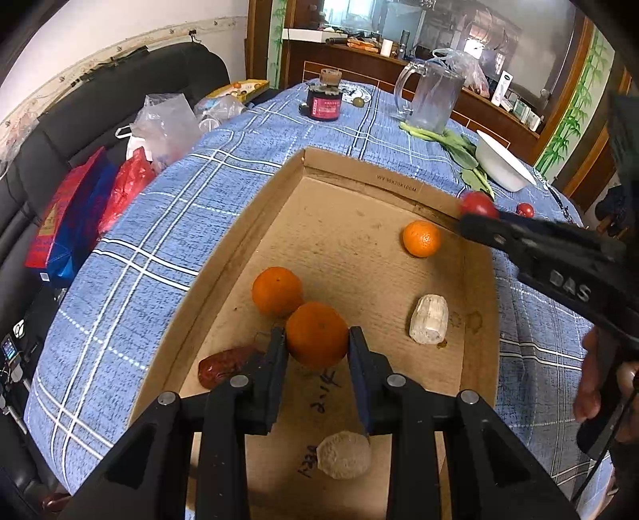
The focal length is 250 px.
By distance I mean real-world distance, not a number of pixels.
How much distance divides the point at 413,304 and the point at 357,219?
0.318 feet

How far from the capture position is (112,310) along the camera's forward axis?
143 mm

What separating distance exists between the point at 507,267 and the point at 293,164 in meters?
0.271

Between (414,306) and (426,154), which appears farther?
(426,154)

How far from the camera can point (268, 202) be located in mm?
202

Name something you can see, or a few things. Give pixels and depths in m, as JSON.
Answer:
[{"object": "cardboard tray", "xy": [224, 256], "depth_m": 0.160}, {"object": "red date", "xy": [224, 366], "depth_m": 0.126}, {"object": "loose orange", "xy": [276, 291], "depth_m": 0.152}]

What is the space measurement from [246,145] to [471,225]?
0.886 feet

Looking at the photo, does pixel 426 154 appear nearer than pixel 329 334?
No

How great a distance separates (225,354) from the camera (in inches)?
5.19

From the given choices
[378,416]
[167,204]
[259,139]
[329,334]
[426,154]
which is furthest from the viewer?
[426,154]

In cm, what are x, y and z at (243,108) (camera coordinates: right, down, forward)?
(-29.2, -62.9, 77.9)

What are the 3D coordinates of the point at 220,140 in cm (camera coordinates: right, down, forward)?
(-13.0, -17.1, 27.6)

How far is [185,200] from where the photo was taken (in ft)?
0.711

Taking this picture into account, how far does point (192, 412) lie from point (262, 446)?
8.4 cm

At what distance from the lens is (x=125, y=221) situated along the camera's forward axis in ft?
0.617

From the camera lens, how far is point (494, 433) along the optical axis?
4.5 cm

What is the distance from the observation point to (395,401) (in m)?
0.069

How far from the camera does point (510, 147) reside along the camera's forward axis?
0.682m
